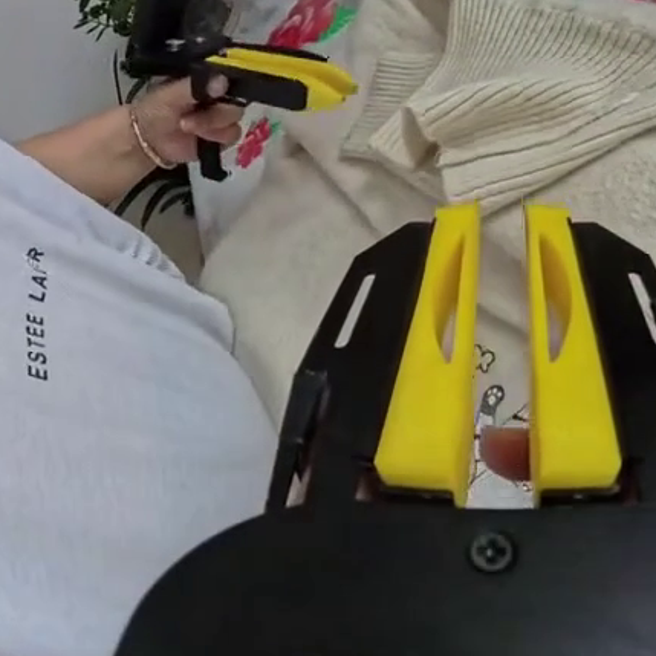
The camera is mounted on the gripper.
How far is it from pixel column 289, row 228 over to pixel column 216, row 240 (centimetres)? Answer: 22.6 cm
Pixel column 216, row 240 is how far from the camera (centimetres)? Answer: 70.1 cm
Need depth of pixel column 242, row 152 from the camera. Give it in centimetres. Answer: 71.9 cm
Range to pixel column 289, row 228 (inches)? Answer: 20.5 in
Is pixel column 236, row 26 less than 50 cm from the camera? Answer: no
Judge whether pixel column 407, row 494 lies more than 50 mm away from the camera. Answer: yes
